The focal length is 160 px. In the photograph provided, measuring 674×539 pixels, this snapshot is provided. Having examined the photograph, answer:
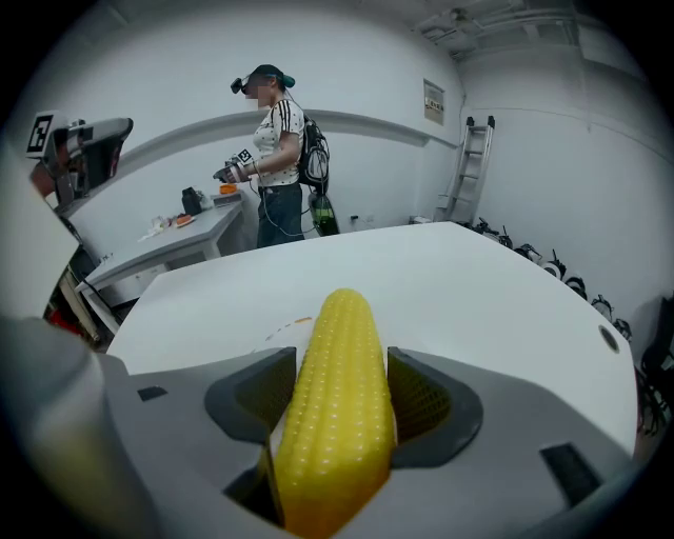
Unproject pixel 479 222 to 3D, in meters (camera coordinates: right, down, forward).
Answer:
(2.181, -0.724, 1.895)

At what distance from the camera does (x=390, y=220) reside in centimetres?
206.3

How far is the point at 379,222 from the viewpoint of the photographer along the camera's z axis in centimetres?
201.8

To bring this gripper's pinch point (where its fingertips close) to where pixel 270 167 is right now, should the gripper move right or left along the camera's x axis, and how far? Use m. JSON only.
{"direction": "left", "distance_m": 0.312}

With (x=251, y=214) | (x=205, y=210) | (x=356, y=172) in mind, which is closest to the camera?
(x=205, y=210)

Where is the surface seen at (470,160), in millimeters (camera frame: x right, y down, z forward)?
(1999, -1640, 1681)

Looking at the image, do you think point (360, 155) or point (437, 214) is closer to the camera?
point (360, 155)

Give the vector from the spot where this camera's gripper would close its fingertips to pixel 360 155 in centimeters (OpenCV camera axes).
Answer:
(26.6, -127.6, 136.7)

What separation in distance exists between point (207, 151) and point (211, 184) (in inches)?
11.58

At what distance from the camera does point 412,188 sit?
75.92 inches

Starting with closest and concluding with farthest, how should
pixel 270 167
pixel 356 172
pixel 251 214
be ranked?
pixel 270 167 < pixel 251 214 < pixel 356 172

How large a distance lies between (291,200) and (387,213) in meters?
1.542

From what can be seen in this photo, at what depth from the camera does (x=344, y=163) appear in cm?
146.6

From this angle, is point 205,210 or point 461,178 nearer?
point 205,210

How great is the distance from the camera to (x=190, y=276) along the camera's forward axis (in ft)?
1.049

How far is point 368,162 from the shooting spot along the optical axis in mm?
1546

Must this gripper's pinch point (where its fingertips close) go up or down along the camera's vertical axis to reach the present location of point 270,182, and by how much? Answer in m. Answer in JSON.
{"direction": "up", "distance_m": 0.510}

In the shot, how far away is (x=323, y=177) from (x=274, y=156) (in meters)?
0.293

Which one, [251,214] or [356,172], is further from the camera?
[356,172]

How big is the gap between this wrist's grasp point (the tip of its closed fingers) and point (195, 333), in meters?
0.235

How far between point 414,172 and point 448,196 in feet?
2.809

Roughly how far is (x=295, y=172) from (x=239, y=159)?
291 millimetres

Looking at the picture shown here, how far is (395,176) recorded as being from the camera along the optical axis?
1748mm

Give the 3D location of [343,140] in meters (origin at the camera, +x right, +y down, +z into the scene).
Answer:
(0.075, -1.292, 1.333)

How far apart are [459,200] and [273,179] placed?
2739 millimetres

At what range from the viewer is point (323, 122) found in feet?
3.851

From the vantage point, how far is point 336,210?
5.624ft
